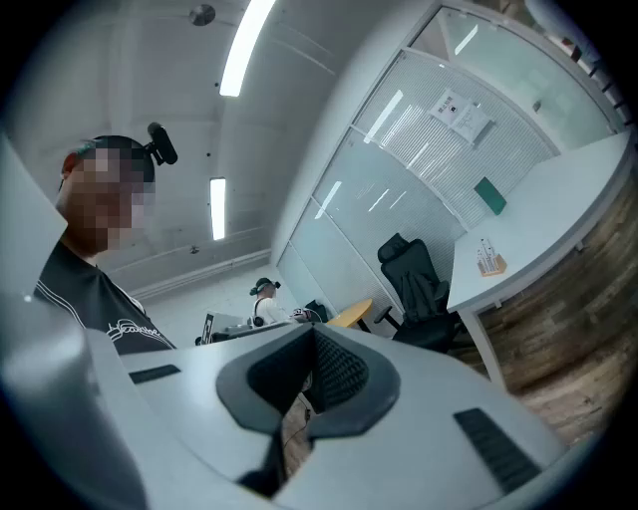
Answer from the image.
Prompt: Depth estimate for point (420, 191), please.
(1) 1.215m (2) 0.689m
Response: (1)

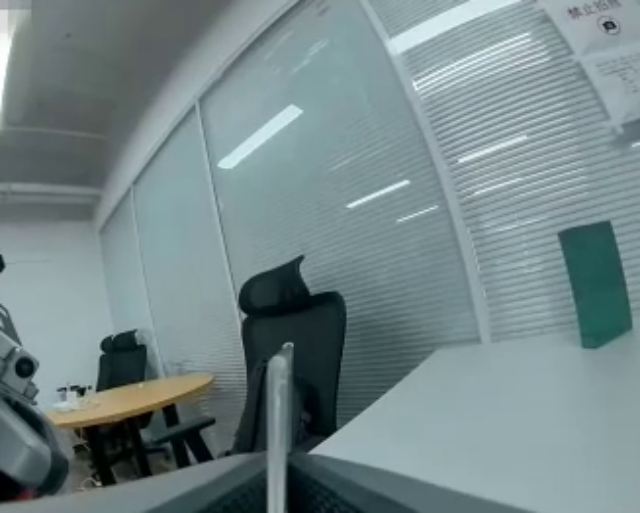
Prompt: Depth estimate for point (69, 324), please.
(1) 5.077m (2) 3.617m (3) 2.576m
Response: (3)

